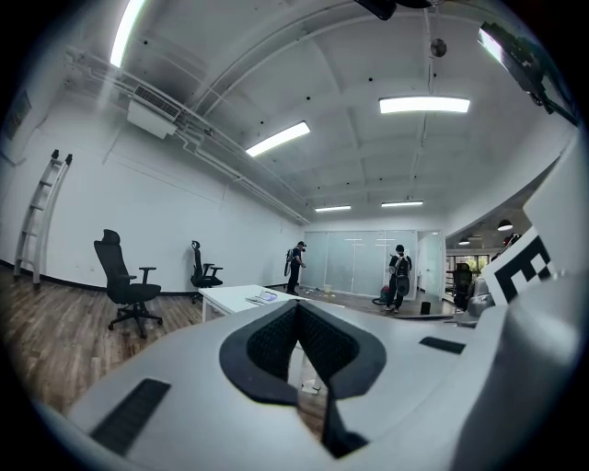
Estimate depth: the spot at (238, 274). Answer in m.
around 3.28 m
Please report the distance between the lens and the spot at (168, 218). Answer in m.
around 2.01 m
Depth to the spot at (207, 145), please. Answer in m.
around 2.34 m
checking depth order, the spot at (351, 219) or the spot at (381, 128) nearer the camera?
the spot at (381, 128)
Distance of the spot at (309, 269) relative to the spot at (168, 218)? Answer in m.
around 4.65 m
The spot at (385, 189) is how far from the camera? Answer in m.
around 3.97 m
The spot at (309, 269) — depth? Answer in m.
around 5.28 m
